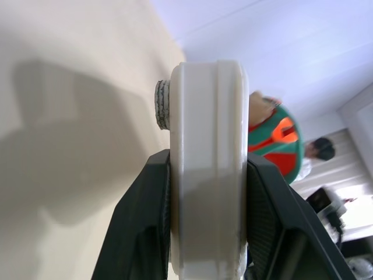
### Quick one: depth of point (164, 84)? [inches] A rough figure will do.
3 in.

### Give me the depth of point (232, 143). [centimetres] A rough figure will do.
7 cm.

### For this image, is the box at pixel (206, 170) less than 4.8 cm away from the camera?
No.

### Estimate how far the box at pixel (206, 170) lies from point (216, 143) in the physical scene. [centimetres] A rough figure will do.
1 cm.

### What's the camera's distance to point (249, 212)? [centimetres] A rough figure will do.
7 cm.

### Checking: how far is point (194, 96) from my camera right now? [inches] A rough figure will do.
3 in.

